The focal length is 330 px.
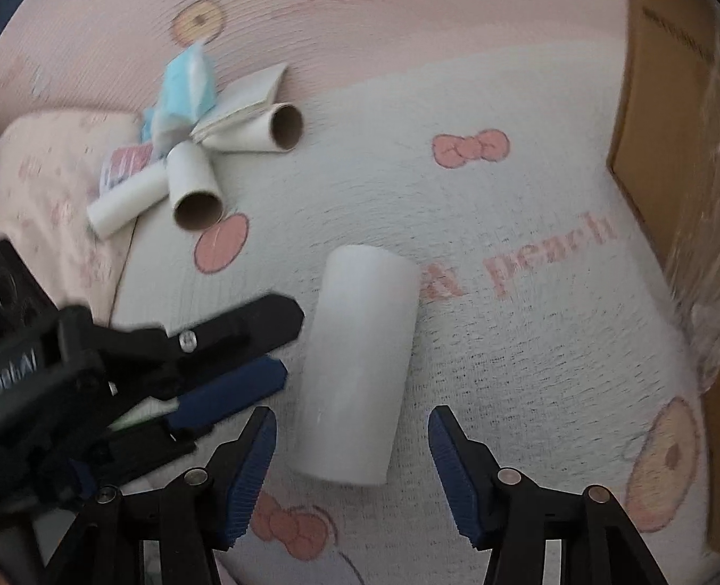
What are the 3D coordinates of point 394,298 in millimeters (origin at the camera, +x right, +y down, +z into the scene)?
(15, 2, 139)

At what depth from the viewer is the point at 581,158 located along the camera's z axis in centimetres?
16.2

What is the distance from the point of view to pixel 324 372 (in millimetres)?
129

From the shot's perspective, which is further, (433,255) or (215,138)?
(215,138)

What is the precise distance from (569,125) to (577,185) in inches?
2.37

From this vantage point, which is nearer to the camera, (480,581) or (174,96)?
(480,581)

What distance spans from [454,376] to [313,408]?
6.5 centimetres

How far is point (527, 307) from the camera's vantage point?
144 millimetres

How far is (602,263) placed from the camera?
0.14m

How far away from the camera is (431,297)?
162 mm

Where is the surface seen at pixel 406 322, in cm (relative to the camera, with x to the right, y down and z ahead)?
(2.0, 1.3, 14.1)

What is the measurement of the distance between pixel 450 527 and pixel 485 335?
0.297ft

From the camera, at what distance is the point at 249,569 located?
0.416ft

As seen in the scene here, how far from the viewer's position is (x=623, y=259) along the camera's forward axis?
132mm

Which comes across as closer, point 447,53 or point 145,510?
point 145,510

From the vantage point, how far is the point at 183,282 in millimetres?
229

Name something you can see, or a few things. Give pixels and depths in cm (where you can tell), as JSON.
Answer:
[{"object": "blue packet", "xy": [188, 90], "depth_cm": 21.1}, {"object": "pink pillow", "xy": [44, 154]}, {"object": "cartoon blanket", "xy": [507, 340], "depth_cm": 14.1}, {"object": "white paper roll", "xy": [358, 361], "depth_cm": 12.8}]

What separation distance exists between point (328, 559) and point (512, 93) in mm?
327
